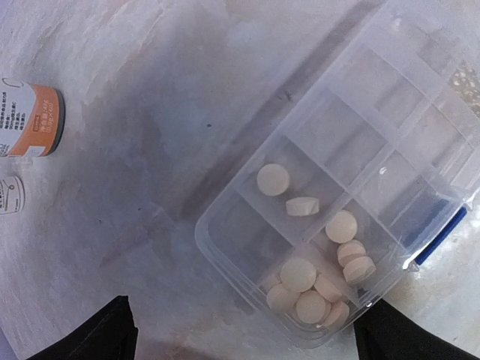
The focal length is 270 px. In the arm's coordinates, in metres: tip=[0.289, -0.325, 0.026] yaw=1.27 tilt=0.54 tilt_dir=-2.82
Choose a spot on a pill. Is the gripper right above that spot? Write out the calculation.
Pill: at (272, 176)
Going straight down, the gripper lands at: (257, 292)
Gap right in the image: about 0.008 m
Gap up in the image: about 0.052 m
Image right, in the arm's axes = (cos(yaw), sin(yaw)) = (cos(1.27), sin(1.27)) = (0.296, 0.955)
Image up, in the arm's axes = (-sin(yaw), cos(yaw)) = (-0.955, 0.296)
Move = gap right * image right + gap up * image up = 0.008 * (0.296, 0.955) + 0.052 * (-0.955, 0.296) = (-0.047, 0.023) m
New position = tip + move = (0.289, -0.325) + (-0.047, 0.023) = (0.242, -0.302) m
Length of the move = sqrt((-0.047)^2 + 0.023^2) = 0.052 m
Lined up (within 0.02 m)? 0.052 >= 0.02, so no
